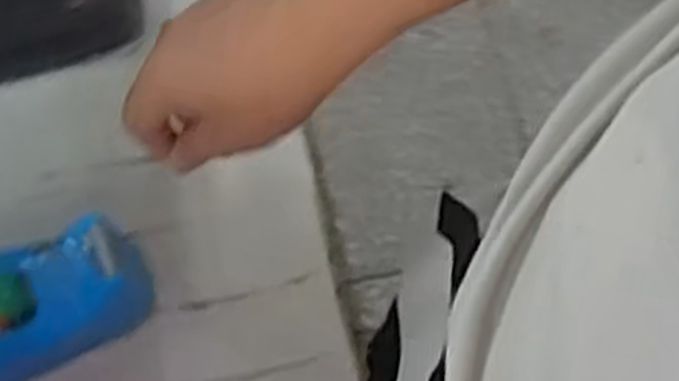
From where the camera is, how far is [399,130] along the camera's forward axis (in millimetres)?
1441

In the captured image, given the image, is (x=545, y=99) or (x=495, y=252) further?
(x=545, y=99)

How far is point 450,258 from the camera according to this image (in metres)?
0.534

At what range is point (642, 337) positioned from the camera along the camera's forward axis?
30.2 centimetres

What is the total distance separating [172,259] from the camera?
656mm

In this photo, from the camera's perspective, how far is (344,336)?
2.161ft

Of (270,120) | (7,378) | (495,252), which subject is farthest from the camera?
(7,378)

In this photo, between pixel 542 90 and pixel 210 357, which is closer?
pixel 210 357

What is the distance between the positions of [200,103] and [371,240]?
876mm

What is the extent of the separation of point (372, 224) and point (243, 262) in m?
0.749

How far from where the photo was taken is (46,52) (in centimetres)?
61.8

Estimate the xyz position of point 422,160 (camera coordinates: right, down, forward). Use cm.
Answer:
(11.0, -4.1, 143.8)

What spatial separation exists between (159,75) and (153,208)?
5.60 inches

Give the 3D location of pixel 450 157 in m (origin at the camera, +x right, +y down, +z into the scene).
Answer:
(0.149, -0.045, 1.445)

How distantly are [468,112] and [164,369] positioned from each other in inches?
35.25

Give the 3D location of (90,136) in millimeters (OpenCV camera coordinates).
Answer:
(-161, -35, 669)

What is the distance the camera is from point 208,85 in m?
0.534

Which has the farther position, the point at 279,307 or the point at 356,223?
the point at 356,223

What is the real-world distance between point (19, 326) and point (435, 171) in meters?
0.926

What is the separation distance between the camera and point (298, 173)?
68.3 centimetres

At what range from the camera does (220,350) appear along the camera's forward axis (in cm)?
64.5

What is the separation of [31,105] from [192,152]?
14.7cm

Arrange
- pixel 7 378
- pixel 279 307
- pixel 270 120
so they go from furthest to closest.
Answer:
pixel 279 307
pixel 7 378
pixel 270 120
